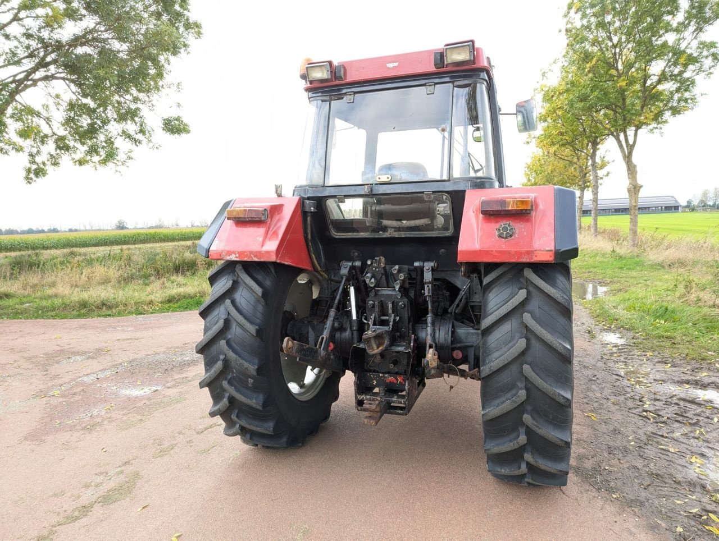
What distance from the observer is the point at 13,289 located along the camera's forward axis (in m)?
10.9

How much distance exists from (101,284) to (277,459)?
33.4 ft

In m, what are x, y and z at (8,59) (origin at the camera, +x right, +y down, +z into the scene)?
(-6.80, -4.08, 8.94)

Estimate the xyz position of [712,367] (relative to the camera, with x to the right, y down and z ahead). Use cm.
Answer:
(350, 96, 457)

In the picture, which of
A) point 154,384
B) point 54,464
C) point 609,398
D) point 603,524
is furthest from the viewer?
point 154,384

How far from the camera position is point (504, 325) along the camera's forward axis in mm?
2418

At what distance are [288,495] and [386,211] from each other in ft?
5.97

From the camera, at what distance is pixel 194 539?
2.29m

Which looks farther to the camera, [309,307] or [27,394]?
[27,394]

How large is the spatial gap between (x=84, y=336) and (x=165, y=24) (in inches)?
270

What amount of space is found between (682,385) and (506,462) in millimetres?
2742

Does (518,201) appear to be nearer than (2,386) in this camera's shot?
Yes

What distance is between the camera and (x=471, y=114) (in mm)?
3002

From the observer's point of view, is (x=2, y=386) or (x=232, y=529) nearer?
(x=232, y=529)

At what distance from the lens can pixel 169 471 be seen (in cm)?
297

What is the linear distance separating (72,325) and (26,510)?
616 centimetres

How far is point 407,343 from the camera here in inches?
116

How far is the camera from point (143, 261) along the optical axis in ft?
43.0

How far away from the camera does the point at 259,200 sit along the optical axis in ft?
10.2

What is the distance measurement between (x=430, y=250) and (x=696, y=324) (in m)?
4.62

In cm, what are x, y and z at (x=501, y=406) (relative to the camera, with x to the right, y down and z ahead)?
(74, 70, 238)

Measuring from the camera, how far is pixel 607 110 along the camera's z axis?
1290 cm

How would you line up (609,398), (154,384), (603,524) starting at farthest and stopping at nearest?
1. (154,384)
2. (609,398)
3. (603,524)
